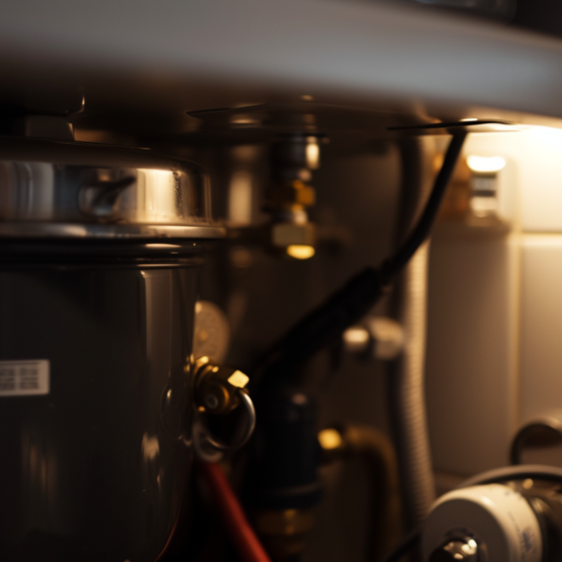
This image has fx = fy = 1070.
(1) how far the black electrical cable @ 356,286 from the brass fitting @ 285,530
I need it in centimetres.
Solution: 16.3
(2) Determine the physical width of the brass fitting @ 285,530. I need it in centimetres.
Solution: 3.6
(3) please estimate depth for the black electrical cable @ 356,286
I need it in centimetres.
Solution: 69.7
